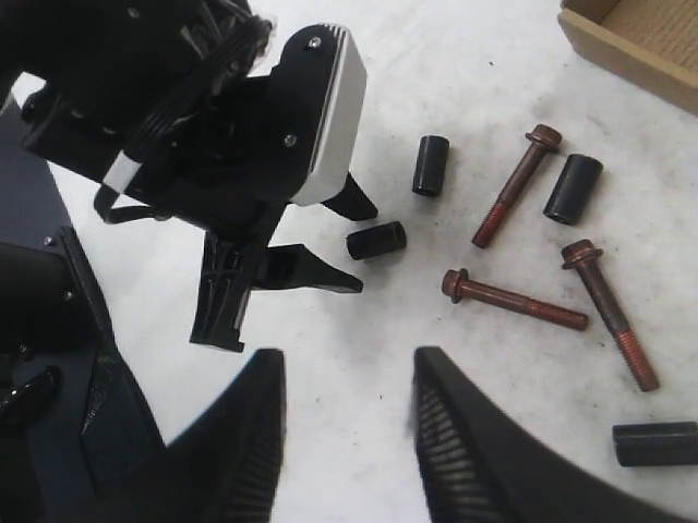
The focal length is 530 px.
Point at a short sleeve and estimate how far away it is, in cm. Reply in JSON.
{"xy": [376, 240], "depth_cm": 32.2}
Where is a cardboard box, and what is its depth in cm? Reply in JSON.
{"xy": [622, 49], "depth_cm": 25.0}
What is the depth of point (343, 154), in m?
0.204
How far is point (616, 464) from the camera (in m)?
0.246
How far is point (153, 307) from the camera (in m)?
0.433
